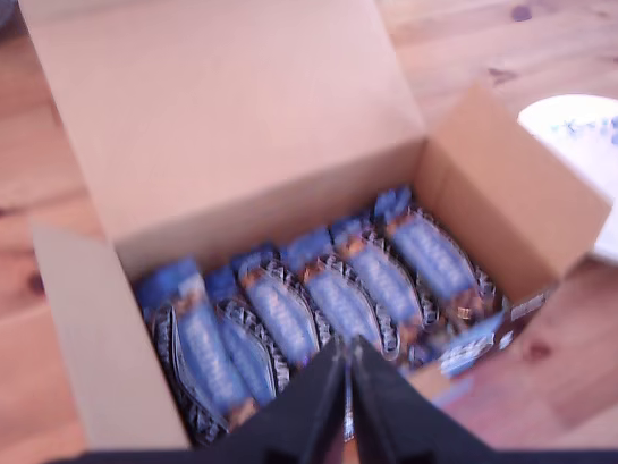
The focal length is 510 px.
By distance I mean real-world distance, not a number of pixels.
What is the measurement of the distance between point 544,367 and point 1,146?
1.592 feet

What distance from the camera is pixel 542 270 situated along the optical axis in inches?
12.42

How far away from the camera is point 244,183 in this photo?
334mm

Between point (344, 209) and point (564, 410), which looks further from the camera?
point (344, 209)

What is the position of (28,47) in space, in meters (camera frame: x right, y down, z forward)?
(-0.295, -0.195, 0.560)

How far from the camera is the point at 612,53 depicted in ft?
1.99

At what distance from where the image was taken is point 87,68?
318 millimetres

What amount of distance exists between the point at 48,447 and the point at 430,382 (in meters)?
0.23

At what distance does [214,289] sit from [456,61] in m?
0.40

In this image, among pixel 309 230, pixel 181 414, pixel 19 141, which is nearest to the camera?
pixel 181 414

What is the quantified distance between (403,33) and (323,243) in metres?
0.34

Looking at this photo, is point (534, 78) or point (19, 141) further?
point (534, 78)

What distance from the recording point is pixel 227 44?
343 millimetres

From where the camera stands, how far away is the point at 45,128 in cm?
48.5

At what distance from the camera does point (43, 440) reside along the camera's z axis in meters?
0.32

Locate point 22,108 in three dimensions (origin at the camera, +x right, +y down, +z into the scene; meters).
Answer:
(-0.271, -0.117, 0.502)

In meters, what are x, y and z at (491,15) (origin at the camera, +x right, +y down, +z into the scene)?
(0.231, -0.274, 0.648)

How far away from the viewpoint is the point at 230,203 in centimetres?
33.6

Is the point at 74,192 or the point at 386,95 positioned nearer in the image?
the point at 386,95

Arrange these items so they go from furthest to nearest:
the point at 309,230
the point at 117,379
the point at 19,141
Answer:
the point at 19,141 → the point at 309,230 → the point at 117,379

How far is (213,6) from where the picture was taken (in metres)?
0.34

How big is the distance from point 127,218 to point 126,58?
100 mm

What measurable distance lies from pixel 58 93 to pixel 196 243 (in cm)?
12.1
